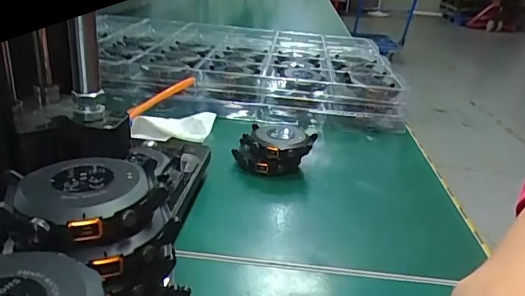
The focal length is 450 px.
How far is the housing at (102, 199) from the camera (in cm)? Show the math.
Opposite edges: (13, 201), (167, 197)
Physical size: about 5.6 cm
Size in pixels = sqrt((167 - 13)^2 + (201 - 197)^2) = 154 px
Distance from the camera = focal length * physical size / size in pixels = 450 * 5.6 / 154 = 16.4 cm
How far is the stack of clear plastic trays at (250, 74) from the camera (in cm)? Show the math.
Opposite edges: (99, 62), (406, 90)
Physical size: about 40.2 cm
Size in pixels = sqrt((406 - 99)^2 + (90 - 62)^2) = 308 px
Distance from the camera = focal length * physical size / size in pixels = 450 * 40.2 / 308 = 58.7 cm
